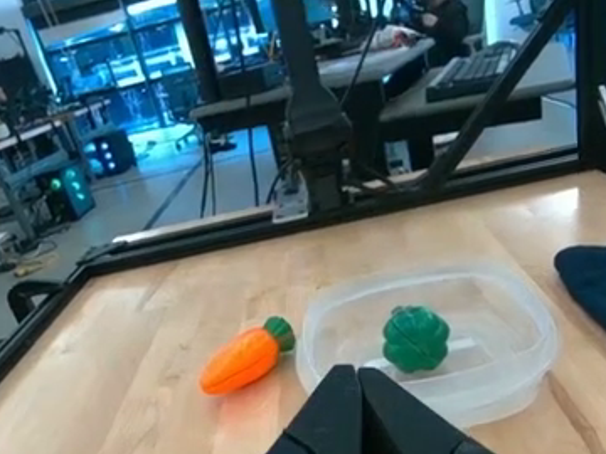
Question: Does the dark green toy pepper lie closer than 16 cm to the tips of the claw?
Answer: no

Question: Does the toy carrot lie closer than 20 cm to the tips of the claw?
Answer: no

